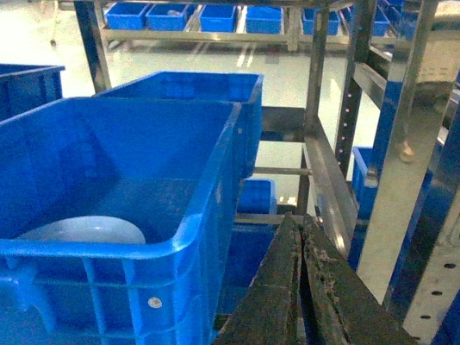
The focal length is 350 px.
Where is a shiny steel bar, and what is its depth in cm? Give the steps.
Pixel: (423, 65)
Opposite edges: (384, 98), (442, 117)
Size in pixels = sqrt((442 - 384)^2 + (117 - 98)^2) = 61 px
True size ≈ 4.6 cm
Distance from the camera = focal length * true size / size in pixels = 350 * 4.6 / 61 = 26.4 cm
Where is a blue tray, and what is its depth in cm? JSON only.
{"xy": [179, 194], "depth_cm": 64.3}
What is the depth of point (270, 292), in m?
0.069
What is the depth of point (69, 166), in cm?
64.4
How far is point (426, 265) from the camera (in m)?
0.379
